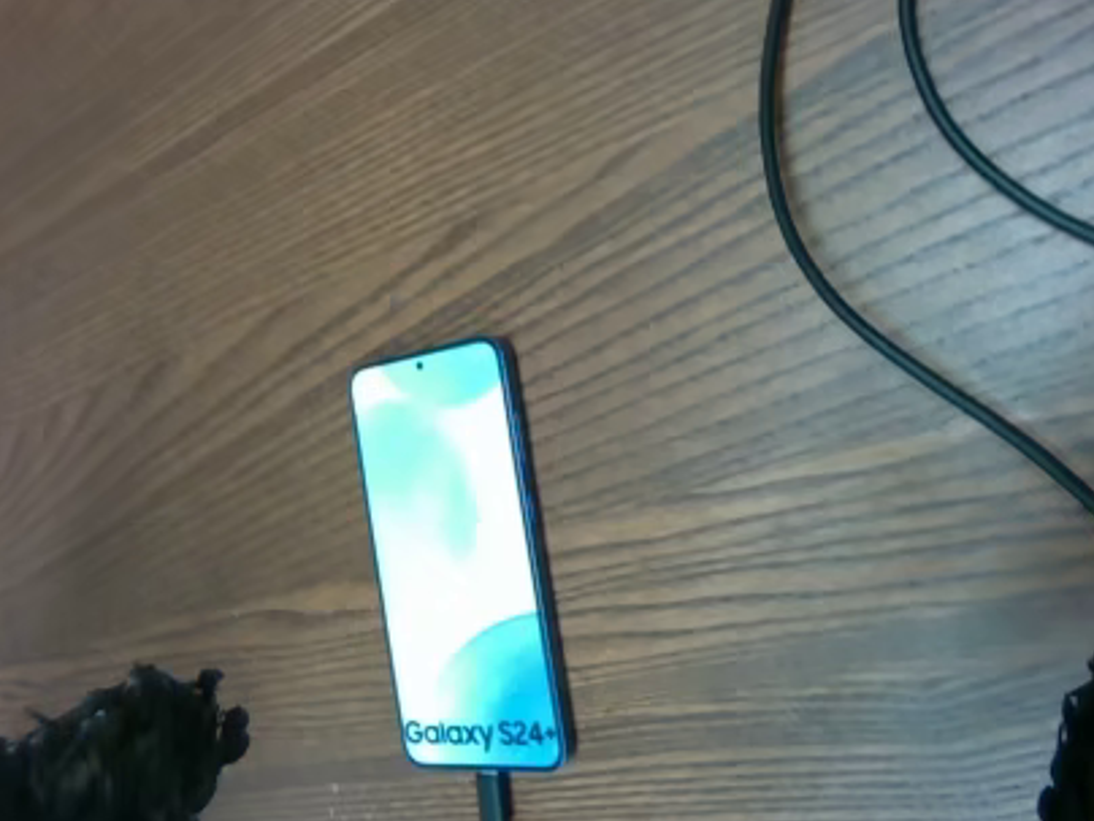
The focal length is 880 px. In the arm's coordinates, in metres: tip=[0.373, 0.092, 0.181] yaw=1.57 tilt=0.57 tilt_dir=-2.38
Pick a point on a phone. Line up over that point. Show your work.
Phone: at (442, 440)
Spot straight below the gripper: (897, 497)
Gap right in the image ~ -0.165 m
Gap up in the image ~ 0.013 m
Image right, in the arm's axes = (cos(yaw), sin(yaw)) = (cos(1.57), sin(1.57)) = (0.001, 1.000)
Image up, in the arm's axes = (-sin(yaw), cos(yaw)) = (-1.000, 0.001)
Move = gap right * image right + gap up * image up = -0.165 * (0.001, 1.000) + 0.013 * (-1.000, 0.001) = (-0.013, -0.165) m
Target = tip + move = (0.373, 0.092) + (-0.013, -0.165) = (0.360, -0.073) m
Distance to move = sqrt((-0.013)**2 + (-0.165)**2) = 0.166 m
Lined up before moving (within 0.02 m)? 0.166 >= 0.02, so no
